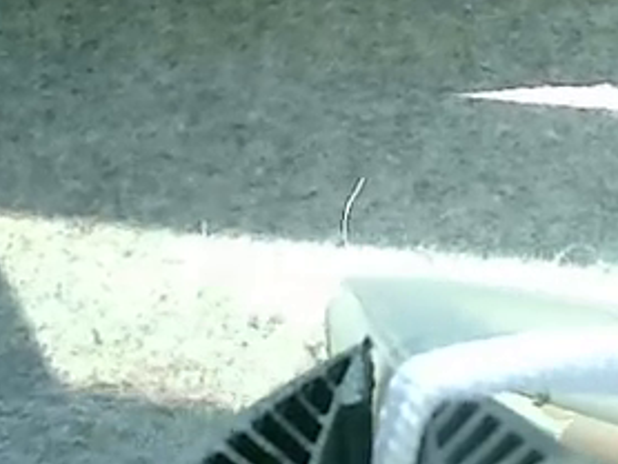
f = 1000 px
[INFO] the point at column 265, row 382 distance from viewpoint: 30.4 centimetres
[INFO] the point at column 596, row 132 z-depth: 35.0 centimetres
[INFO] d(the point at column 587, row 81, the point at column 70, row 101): 18.7 centimetres
